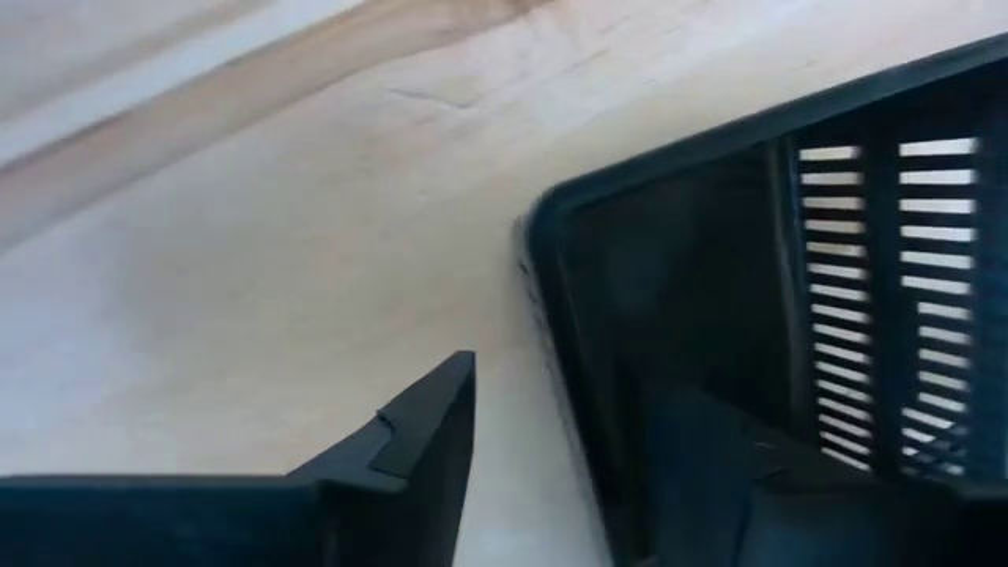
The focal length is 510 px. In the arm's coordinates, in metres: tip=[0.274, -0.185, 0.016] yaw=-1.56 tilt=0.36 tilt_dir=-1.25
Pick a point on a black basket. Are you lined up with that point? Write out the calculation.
Black basket: pixel (767, 266)
Where the gripper would land: (503, 330)
Error right in the image: about 0.084 m
Error up in the image: about 0.014 m
Image right, in the arm's axes = (cos(yaw), sin(yaw)) = (cos(-1.56), sin(-1.56)) = (0.011, -1.000)
Image up, in the arm's axes = (-sin(yaw), cos(yaw)) = (1.000, 0.011)
Move = error right * image right + error up * image up = 0.084 * (0.011, -1.000) + 0.014 * (1.000, 0.011) = (0.015, -0.084) m
New position = tip + move = (0.274, -0.185) + (0.015, -0.084) = (0.289, -0.269) m
Length of the move = sqrt(0.015^2 + (-0.084)^2) = 0.085 m
Lined up (within 0.02 m)? 0.085 >= 0.02, so no
